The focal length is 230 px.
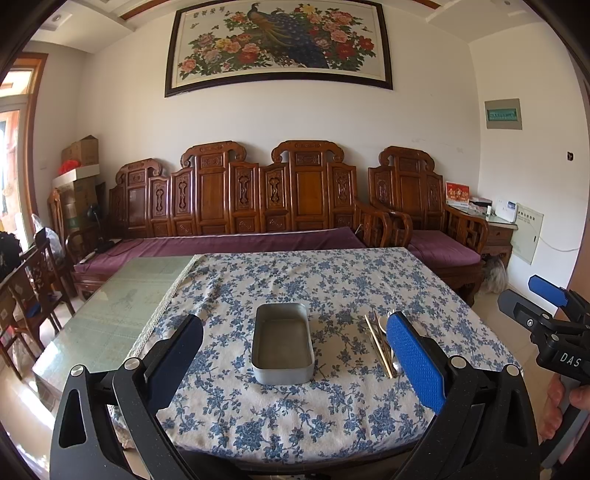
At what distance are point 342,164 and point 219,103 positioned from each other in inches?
41.11

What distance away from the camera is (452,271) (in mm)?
1113

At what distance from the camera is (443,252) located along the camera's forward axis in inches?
45.66

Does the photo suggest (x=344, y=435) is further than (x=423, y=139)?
No

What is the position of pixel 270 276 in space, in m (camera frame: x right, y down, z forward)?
(-0.087, 0.088, 0.804)

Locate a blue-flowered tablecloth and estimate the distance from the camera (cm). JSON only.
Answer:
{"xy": [295, 281], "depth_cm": 76.6}

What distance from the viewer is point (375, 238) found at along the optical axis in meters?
1.226

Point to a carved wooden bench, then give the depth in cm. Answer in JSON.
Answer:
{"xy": [240, 200], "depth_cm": 157.1}

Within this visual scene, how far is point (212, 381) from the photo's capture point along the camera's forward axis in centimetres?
38.6

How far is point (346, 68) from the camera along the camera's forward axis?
4.216ft

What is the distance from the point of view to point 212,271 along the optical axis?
0.827m

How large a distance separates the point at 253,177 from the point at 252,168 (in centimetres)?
7.0

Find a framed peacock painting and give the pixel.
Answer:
(280, 41)

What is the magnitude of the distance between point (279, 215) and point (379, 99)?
1.226 meters

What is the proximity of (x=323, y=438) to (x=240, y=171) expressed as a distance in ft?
5.228

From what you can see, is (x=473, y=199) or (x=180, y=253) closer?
(x=180, y=253)

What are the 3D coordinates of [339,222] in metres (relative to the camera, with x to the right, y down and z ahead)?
(0.325, -0.210, 1.625)

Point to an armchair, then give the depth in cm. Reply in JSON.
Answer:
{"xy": [423, 207], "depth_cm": 160.2}

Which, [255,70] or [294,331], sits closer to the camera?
[294,331]

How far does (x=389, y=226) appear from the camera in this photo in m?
1.058

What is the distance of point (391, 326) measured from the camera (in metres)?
0.113
